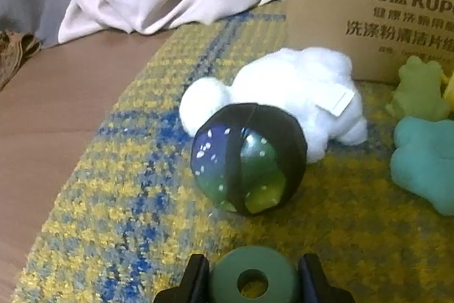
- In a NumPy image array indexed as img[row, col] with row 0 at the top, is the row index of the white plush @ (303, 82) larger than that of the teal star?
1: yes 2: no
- 2
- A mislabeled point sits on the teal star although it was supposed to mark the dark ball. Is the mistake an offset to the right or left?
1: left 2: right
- 2
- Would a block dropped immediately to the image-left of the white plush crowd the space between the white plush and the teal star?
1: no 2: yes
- 1
